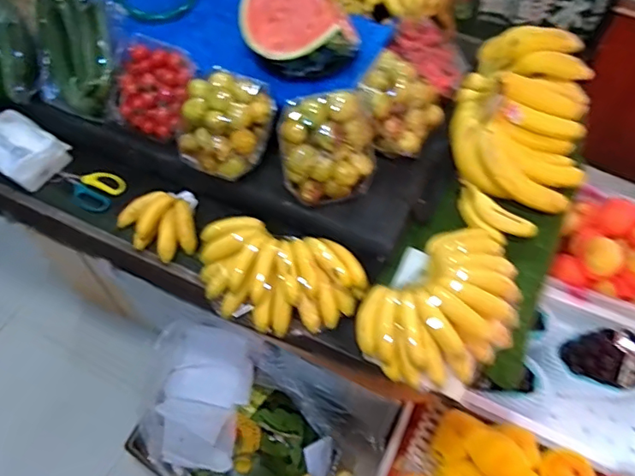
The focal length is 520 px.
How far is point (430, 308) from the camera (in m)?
0.694
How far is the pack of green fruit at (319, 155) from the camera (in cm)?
76.7
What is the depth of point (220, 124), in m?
0.754
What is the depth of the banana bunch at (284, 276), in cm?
76.8
